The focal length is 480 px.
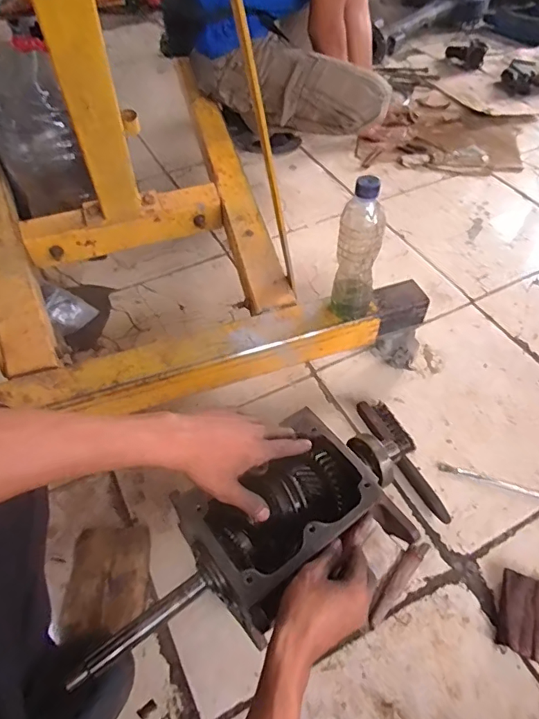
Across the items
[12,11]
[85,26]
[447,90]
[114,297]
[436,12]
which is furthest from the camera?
[436,12]

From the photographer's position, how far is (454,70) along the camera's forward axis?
1.724 meters

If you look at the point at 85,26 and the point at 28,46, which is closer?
the point at 85,26

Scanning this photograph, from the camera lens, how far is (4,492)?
0.358 metres

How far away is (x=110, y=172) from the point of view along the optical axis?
0.830m

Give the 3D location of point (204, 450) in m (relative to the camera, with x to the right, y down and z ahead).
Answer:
(-0.059, 0.082, 0.431)

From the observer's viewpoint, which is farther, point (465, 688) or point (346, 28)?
point (346, 28)

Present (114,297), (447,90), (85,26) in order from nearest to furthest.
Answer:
(85,26), (114,297), (447,90)

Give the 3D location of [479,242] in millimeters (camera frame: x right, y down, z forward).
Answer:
(505, -280, 1147)

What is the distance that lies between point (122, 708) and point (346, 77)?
122.6cm

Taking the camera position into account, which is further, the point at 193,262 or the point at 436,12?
the point at 436,12

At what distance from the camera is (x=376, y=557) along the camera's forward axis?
56.6 cm

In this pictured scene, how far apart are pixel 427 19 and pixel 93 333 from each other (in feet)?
5.961

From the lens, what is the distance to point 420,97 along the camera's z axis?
157.2 centimetres

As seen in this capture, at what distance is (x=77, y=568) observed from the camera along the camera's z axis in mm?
682

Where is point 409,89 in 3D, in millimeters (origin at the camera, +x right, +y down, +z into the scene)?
(473, -912, 1610)

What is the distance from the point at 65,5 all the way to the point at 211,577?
69.3cm

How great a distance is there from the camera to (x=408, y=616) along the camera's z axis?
662mm

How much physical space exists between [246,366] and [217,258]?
1.484 ft

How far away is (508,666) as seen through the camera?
24.47 inches

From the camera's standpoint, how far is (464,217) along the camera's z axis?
3.962 ft

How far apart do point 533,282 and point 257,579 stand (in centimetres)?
92.9

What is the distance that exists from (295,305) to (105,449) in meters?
0.472
